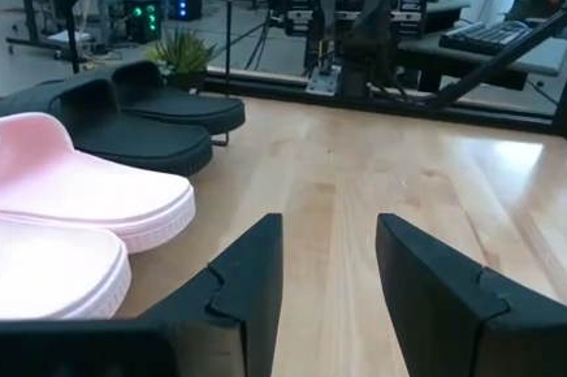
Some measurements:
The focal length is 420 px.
To get my fingers lined up with the pink slides at 31,206, which way and how far do I move sideways, in cm? Roughly is fine. Leave out the unit. Use signs: + is right. -17
Along the line the hand is pointing, how far ahead of the fingertips does the pink slides at 31,206 lie, in cm? Roughly is fine. Leave out the unit. 14
